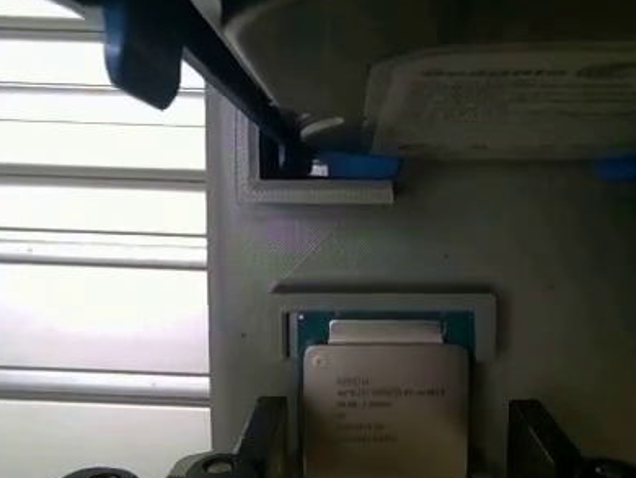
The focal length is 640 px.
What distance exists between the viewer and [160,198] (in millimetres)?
179

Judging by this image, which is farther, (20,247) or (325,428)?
(20,247)

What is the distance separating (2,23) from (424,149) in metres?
0.125

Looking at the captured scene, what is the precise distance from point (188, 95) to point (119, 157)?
1.01 inches

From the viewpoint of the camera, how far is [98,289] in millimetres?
183

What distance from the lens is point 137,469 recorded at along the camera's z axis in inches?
7.34

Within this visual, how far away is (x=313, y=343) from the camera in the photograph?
0.537ft

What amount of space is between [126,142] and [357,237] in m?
0.069

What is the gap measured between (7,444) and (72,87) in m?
0.104

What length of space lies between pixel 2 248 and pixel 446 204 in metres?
0.125

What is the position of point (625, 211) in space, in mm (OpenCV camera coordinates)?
(81, -7, 166)

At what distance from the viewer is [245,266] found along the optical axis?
0.173 m

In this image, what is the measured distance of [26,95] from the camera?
180 millimetres

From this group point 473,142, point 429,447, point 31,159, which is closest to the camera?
point 473,142

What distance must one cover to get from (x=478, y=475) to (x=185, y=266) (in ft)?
0.315

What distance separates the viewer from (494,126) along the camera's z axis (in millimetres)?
96

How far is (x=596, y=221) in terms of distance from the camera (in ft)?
0.548

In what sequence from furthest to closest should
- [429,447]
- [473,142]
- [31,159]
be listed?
[31,159], [429,447], [473,142]

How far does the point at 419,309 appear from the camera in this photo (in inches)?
6.37

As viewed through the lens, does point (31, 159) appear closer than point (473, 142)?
No

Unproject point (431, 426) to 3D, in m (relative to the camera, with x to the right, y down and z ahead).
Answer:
(0.029, 0.047, 0.160)

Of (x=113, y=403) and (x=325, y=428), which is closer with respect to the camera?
(x=325, y=428)

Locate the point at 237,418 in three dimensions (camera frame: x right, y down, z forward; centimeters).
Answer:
(-2.2, 4.9, 17.7)
